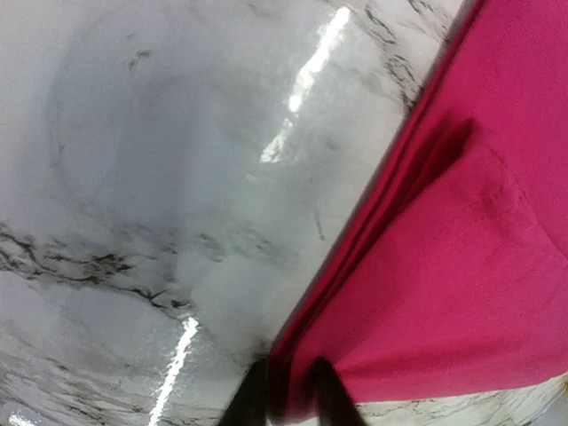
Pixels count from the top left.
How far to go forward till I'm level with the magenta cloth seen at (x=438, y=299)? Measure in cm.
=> 1.2 cm.
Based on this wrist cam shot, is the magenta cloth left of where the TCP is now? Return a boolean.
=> False
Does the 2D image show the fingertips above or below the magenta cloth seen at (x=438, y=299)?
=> Below.
